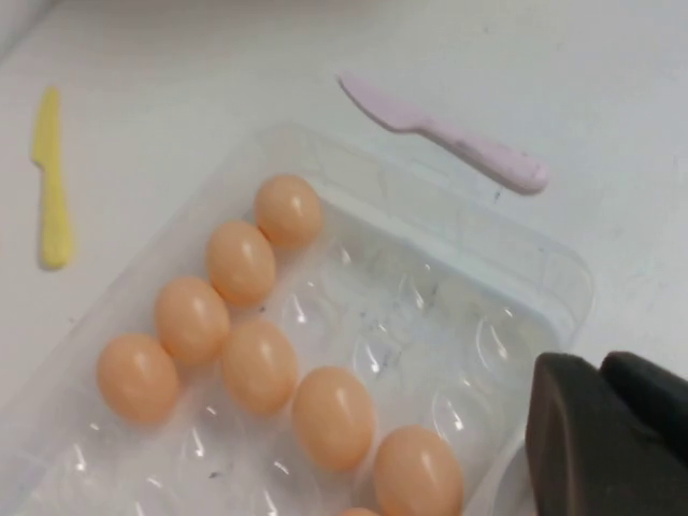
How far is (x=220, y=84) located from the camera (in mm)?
547

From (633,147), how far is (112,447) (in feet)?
1.248

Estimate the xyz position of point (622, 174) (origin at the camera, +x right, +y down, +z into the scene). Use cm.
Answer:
(17.8, -5.8, 42.5)

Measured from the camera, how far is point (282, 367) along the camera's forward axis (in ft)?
1.158

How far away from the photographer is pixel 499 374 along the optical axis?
1.249ft

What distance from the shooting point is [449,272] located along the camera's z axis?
41.4cm

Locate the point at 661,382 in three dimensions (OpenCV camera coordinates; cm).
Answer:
(4.9, 1.8, 10.2)

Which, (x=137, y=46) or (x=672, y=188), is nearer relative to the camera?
(x=672, y=188)

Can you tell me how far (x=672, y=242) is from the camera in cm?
39.5

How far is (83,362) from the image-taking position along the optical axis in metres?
0.431

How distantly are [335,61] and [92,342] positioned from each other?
0.285 meters

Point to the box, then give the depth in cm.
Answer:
(558, 283), 39.6 cm

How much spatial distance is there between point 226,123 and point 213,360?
0.214 metres

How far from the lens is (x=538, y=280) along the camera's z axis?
39.9 cm

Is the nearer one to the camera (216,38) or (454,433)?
(454,433)

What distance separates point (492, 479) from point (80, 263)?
1.066 feet

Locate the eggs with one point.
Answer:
[240, 261]

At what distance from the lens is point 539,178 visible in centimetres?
43.5
